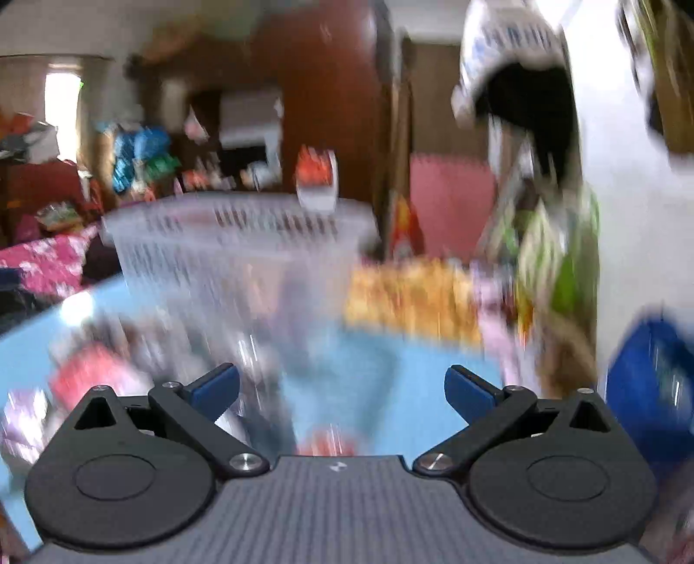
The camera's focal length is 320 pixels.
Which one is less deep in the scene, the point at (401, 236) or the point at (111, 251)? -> point at (111, 251)
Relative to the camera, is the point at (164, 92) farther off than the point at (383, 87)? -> Yes
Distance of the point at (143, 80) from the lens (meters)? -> 2.55
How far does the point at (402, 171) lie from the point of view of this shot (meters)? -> 2.47
